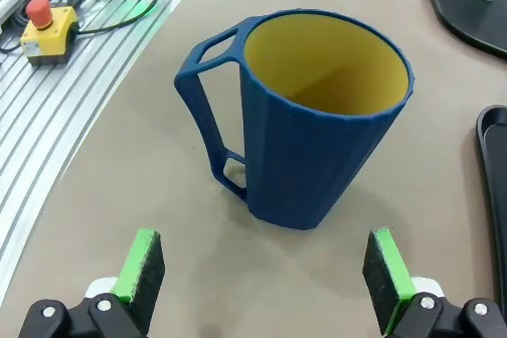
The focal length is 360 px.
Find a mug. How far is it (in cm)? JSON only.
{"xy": [326, 83], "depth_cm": 20.1}
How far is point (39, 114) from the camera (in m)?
0.451
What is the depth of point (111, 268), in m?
0.203
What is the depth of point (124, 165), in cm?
24.9
